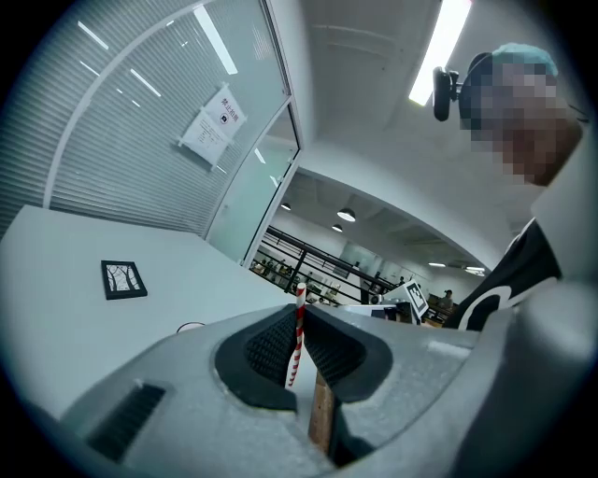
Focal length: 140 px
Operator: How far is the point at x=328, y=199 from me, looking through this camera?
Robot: about 4855 mm
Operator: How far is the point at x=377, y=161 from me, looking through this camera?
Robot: about 2080 mm
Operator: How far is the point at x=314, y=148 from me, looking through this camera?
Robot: about 2243 mm
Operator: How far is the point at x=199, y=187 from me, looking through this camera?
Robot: about 847 mm
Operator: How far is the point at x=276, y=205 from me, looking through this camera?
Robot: about 2141 mm
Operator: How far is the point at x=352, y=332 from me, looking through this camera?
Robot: about 64 mm
